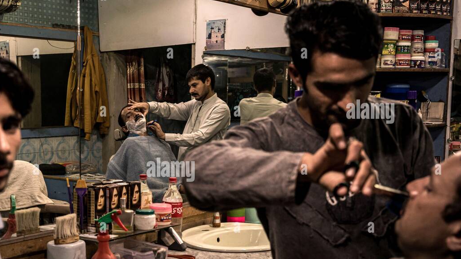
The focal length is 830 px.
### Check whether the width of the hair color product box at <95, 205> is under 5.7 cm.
No.

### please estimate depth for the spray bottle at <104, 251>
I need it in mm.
2606 mm.

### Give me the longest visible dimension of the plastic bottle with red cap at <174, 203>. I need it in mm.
217 mm.

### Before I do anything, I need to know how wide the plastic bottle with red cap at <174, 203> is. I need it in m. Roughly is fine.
0.07 m.

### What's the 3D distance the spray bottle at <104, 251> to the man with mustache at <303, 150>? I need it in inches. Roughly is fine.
34 in.

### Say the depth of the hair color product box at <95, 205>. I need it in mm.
2768 mm.

